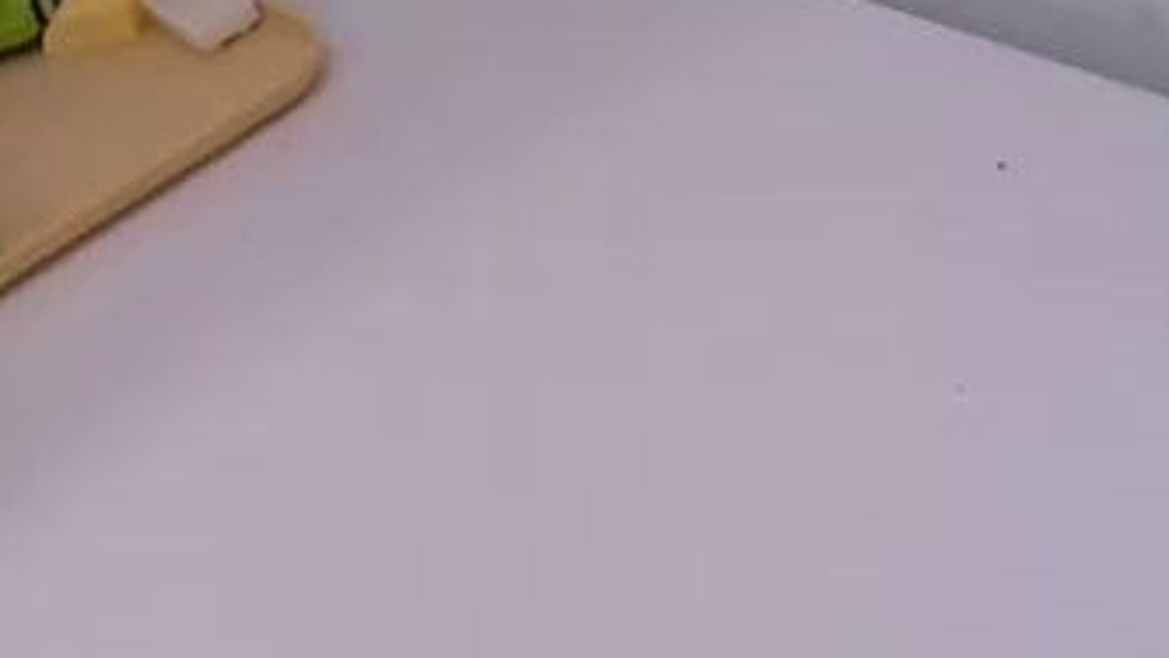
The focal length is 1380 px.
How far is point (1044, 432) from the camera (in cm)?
34.6
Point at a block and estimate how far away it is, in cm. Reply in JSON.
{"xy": [96, 19], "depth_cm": 63.2}
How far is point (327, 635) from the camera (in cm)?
36.7
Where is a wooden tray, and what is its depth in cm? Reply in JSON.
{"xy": [68, 141], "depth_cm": 58.9}
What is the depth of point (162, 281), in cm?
50.1
